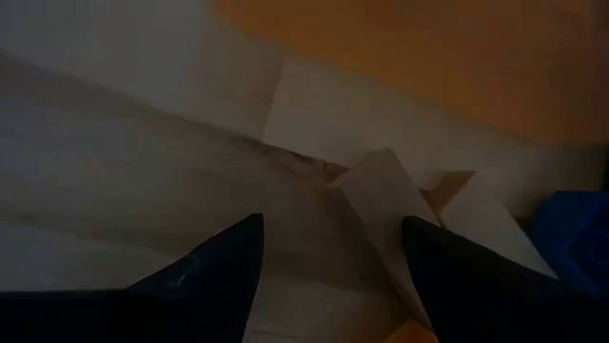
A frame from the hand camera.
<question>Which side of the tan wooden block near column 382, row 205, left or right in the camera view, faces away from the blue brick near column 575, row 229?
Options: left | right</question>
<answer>left</answer>
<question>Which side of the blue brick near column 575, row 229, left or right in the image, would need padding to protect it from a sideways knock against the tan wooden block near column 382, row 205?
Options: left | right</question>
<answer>left</answer>
